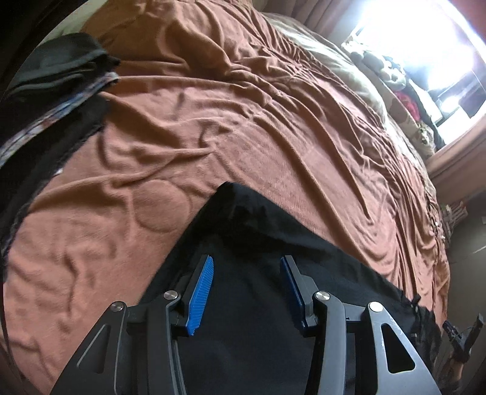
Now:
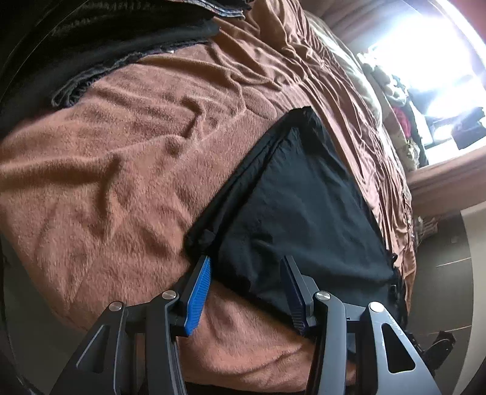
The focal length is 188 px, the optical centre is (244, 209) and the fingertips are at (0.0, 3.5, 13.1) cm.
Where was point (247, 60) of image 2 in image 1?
[150, 130]
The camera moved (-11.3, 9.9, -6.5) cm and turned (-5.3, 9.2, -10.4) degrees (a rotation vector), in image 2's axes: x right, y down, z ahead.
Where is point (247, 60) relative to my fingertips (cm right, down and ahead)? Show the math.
Same point in image 1: (150, 130)
Lens distortion: too large to triangulate
Estimated depth ≈ 21.0 cm
Right of the camera ≈ 0.4 cm
Down from the camera ≈ -21.9 cm
Offset = (right, down, depth) - fingertips = (0.4, -21.9, 21.0) - (0.0, 3.5, 13.1) = (0.4, -25.4, 7.9) cm
Between the fingers? no
